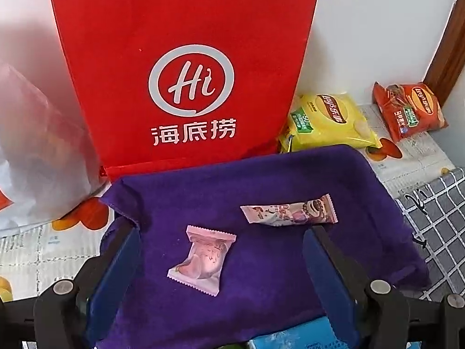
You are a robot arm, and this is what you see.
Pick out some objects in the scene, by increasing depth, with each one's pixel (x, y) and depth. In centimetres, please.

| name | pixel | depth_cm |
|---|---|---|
| pink wrapped snack | [201, 270] | 27.0 |
| pink wrapped snack | [321, 210] | 33.3 |
| yellow chip bag | [319, 120] | 40.9 |
| red chip bag | [407, 110] | 45.6 |

